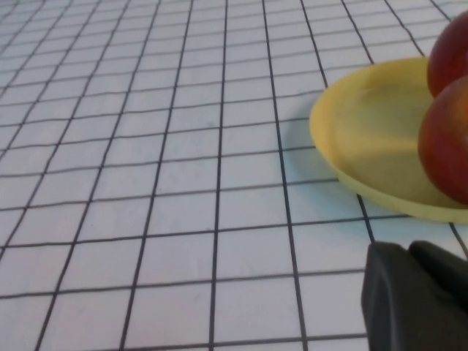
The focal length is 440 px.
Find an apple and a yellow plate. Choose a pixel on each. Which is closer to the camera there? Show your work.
Apple: at (442, 148), depth ≈ 25.6 cm
Yellow plate: at (366, 118), depth ≈ 35.8 cm
Depths: 25.6 < 35.8
Closer to the camera: apple
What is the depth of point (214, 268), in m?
0.275
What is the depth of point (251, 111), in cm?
39.8
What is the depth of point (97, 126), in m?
0.420
